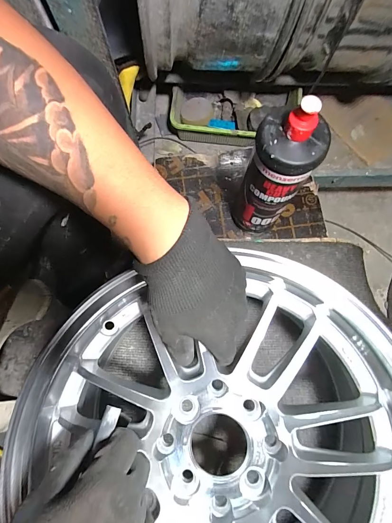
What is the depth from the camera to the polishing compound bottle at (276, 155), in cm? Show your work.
Edges: (321, 102), (233, 215)
Actual span across the view ≈ 20.5 cm
Span in the image = √((321 - 233)² + (215 - 102)²) = 143 px
Focal length ≈ 280 px
Depth = focal length × actual span / span in the image = 280 × 20.5 / 143 = 40.1 cm
